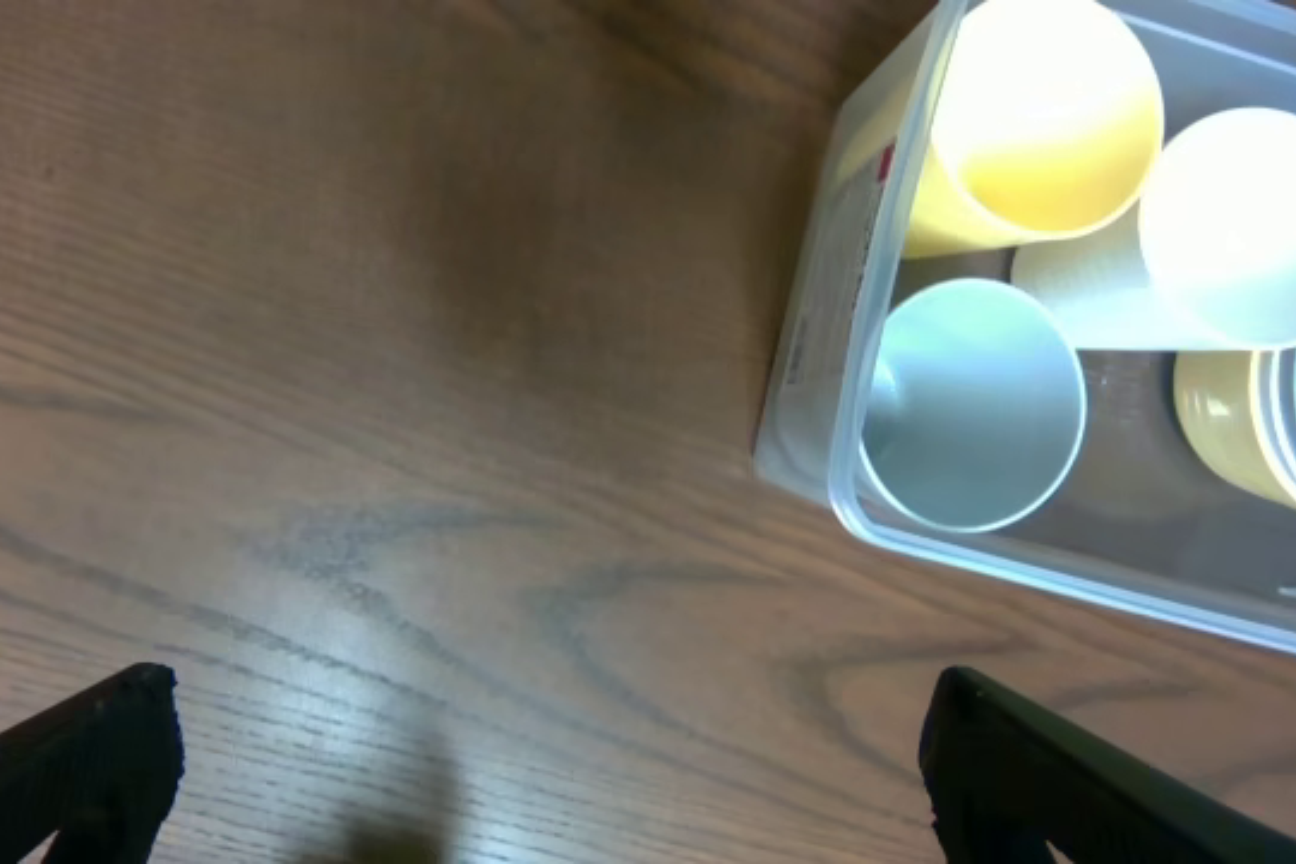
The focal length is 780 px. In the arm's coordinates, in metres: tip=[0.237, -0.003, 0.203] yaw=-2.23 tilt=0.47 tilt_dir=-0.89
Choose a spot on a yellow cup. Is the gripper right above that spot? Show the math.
Yellow cup: at (1050, 109)
Spot straight below the gripper: (475, 517)
Gap right in the picture ≈ 0.184 m
Gap up in the picture ≈ 0.143 m
Picture right, in the arm's axes = (cos(yaw), sin(yaw)) = (cos(-2.23), sin(-2.23)) = (-0.612, -0.790)
Picture up, in the arm's axes = (-sin(yaw), cos(yaw)) = (0.790, -0.612)
Move = gap right × picture right + gap up × picture up = 0.184 × (-0.612, -0.790) + 0.143 × (0.790, -0.612) = (0.000, -0.233) m
New position = tip + move = (0.237, -0.003) + (0.000, -0.233) = (0.237, -0.236) m
Distance to move = √(0.000² + (-0.233)²) = 0.233 m
Lined up (within 0.02 m)? 0.233 ≥ 0.02, so no
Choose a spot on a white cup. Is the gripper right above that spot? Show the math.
White cup: at (975, 416)
Spot straight below the gripper: (475, 517)
Gap right in the picture ≈ 0.173 m
Gap up in the picture ≈ 0.041 m
Picture right, in the arm's axes = (cos(yaw), sin(yaw)) = (cos(-2.23), sin(-2.23)) = (-0.612, -0.790)
Picture up, in the arm's axes = (-sin(yaw), cos(yaw)) = (0.790, -0.612)
Move = gap right × picture right + gap up × picture up = 0.173 × (-0.612, -0.790) + 0.041 × (0.790, -0.612) = (-0.073, -0.162) m
New position = tip + move = (0.237, -0.003) + (-0.073, -0.162) = (0.164, -0.165) m
Distance to move = √((-0.073)² + (-0.162)²) = 0.178 m
Lined up (within 0.02 m)? 0.178 ≥ 0.02, so no
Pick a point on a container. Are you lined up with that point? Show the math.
Container: at (1155, 543)
Spot straight below the gripper: (475, 517)
Gap right in the picture ≈ 0.294 m
Gap up in the picture ≈ -0.012 m
Picture right, in the arm's axes = (cos(yaw), sin(yaw)) = (cos(-2.23), sin(-2.23)) = (-0.612, -0.790)
Picture up, in the arm's axes = (-sin(yaw), cos(yaw)) = (0.790, -0.612)
Move = gap right × picture right + gap up × picture up = 0.294 × (-0.612, -0.790) + (-0.012) × (0.790, -0.612) = (-0.189, -0.225) m
New position = tip + move = (0.237, -0.003) + (-0.189, -0.225) = (0.048, -0.228) m
Distance to move = √((-0.189)² + (-0.225)²) = 0.294 m
Lined up (within 0.02 m)? 0.294 ≥ 0.02, so no
